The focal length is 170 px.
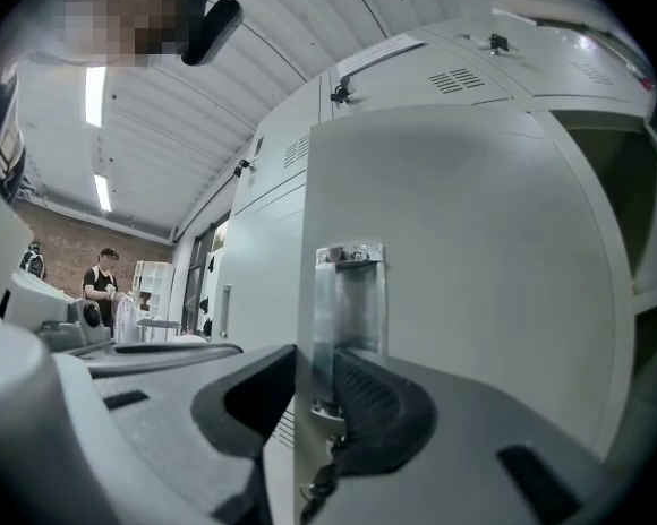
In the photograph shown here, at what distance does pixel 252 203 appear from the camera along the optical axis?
337mm

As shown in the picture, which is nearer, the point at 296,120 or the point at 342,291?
the point at 342,291

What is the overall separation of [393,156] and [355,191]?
45mm

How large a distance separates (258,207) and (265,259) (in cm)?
12.4

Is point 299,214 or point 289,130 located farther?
point 289,130

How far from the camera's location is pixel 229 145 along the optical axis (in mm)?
1540

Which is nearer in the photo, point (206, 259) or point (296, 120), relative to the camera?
point (296, 120)

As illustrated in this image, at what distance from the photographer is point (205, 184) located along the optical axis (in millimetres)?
2098

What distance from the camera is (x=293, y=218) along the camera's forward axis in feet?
0.786

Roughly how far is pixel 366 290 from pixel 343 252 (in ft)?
0.096

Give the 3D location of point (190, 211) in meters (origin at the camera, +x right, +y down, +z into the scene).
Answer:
(-2.600, -0.993, 2.615)

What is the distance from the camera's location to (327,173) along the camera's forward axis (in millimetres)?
135

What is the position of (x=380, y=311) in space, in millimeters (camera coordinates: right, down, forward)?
(33, 31, 104)

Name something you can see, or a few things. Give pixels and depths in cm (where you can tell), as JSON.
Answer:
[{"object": "locker door", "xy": [451, 270]}, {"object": "key", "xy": [317, 474]}, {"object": "glossy rectangular pull handle", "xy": [349, 299], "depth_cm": 11.0}]

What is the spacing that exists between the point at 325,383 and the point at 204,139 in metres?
2.382

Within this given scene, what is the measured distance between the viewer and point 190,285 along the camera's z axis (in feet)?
9.094

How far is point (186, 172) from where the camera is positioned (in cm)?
176.9

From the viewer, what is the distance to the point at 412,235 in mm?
109
